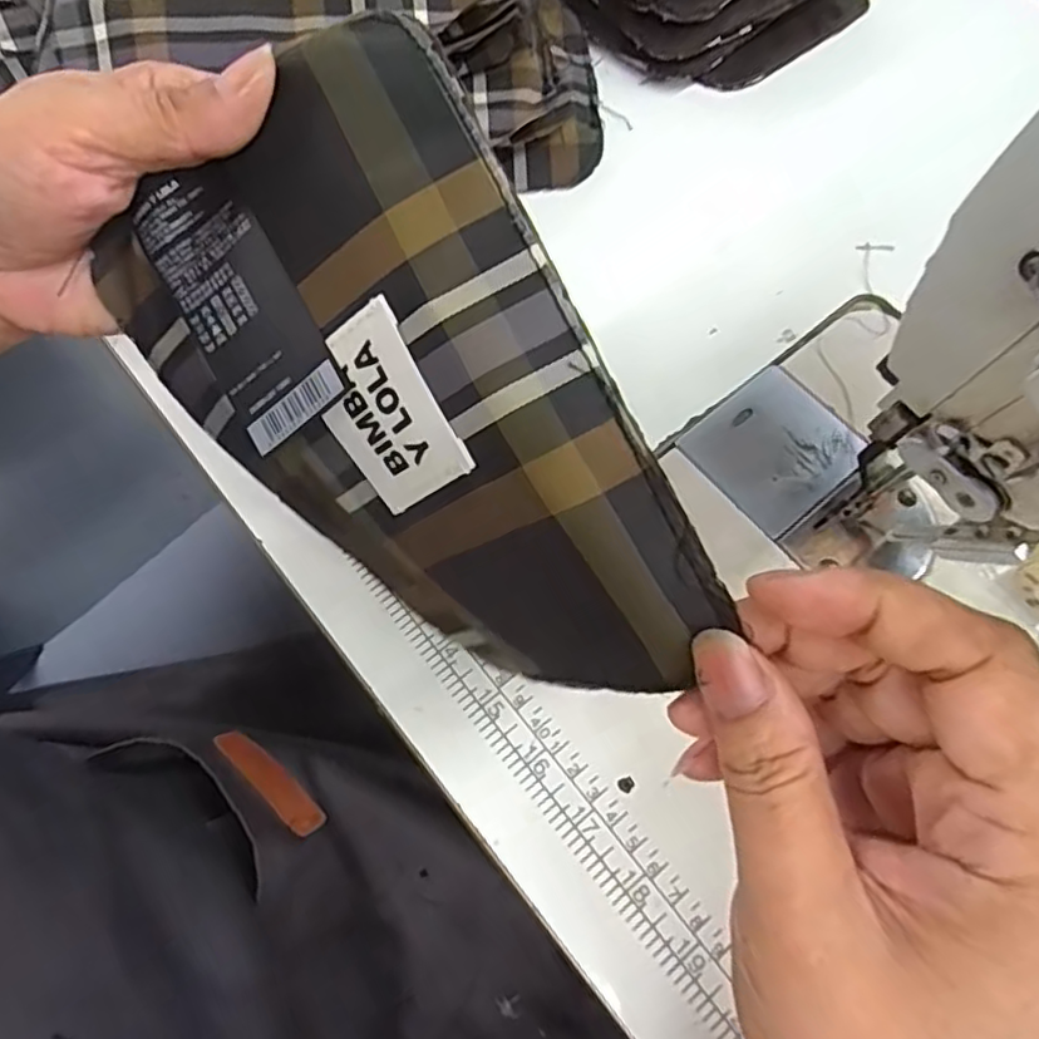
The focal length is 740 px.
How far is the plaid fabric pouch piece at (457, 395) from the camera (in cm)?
20.7
